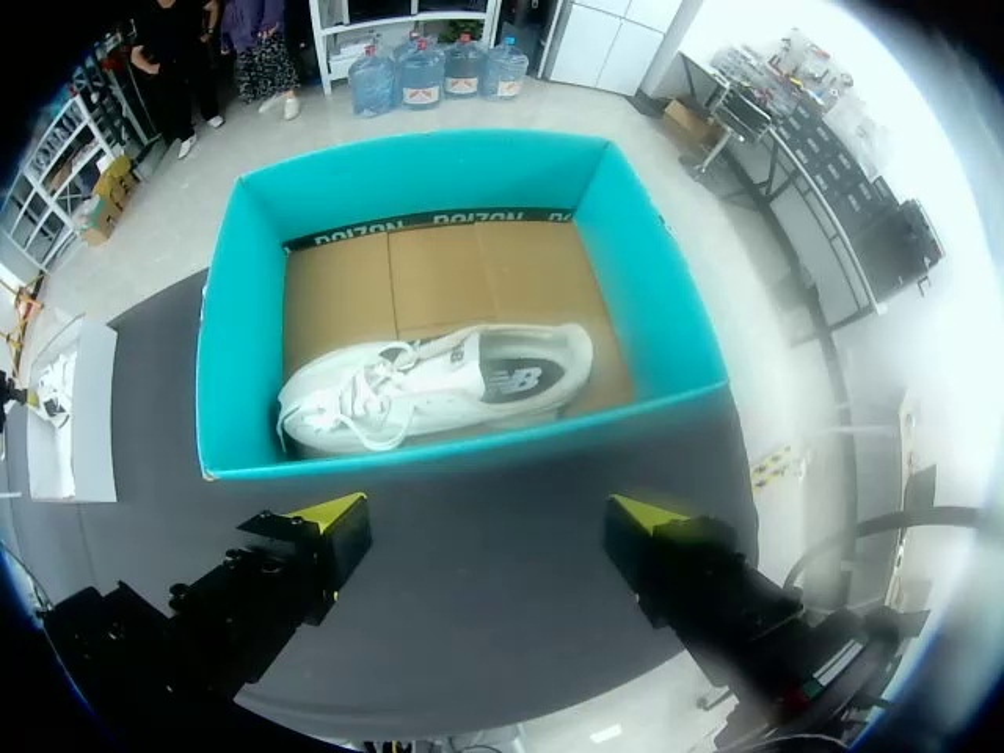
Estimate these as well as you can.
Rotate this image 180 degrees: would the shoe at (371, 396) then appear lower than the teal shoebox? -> no
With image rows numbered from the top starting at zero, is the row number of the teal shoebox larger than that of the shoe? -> no
